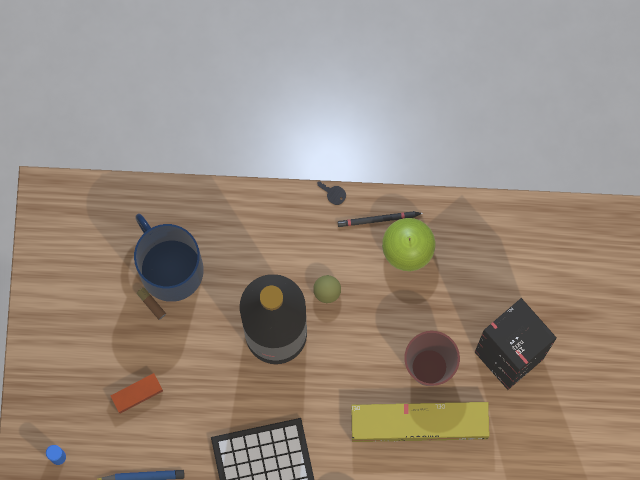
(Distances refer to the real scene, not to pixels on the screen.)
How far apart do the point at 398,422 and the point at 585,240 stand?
1.251 feet

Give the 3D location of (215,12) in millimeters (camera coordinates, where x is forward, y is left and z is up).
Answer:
(4409, 190, 414)

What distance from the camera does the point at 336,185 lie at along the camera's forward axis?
3.480 meters

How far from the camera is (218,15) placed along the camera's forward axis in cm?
440.8

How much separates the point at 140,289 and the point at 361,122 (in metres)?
1.029

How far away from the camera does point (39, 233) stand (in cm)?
346.7

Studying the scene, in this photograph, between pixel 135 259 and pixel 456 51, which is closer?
pixel 135 259

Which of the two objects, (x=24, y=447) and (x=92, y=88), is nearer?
(x=24, y=447)

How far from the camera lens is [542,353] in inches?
129.40

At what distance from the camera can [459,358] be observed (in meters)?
3.339

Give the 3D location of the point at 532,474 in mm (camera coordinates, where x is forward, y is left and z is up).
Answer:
(3400, -298, -329)

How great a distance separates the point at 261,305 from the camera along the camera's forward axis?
315.2 cm

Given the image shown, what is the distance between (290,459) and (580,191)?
115.1 cm

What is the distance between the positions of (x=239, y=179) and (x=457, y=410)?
459 mm

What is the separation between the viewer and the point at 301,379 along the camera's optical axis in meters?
3.426

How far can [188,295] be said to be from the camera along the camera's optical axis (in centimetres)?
344.0
